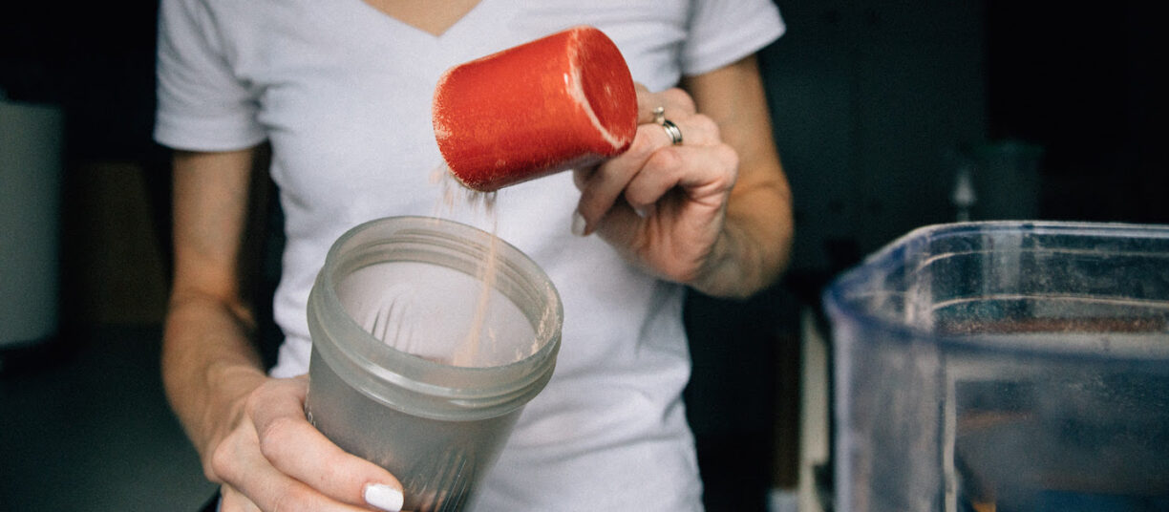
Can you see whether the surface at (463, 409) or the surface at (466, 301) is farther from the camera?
The surface at (466, 301)
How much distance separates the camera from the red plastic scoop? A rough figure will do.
About 14 inches
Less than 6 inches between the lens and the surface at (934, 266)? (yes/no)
No
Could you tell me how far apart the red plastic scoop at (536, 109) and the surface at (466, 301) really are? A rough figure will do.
About 5 inches
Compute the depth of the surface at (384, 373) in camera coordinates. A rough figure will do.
About 14 inches
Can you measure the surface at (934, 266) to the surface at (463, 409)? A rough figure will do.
About 7 inches
